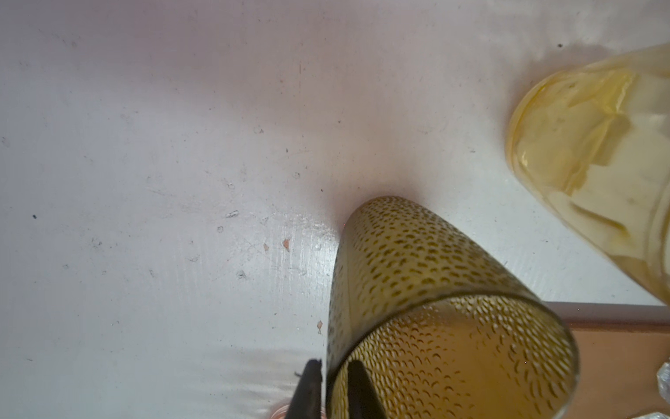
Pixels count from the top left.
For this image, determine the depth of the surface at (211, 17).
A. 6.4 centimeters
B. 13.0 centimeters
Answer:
B
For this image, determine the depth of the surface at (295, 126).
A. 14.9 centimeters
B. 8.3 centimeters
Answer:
A
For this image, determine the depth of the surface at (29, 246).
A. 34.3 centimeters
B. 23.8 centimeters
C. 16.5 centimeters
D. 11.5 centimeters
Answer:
C
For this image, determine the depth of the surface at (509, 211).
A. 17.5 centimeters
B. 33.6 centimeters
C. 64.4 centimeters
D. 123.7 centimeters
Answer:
A
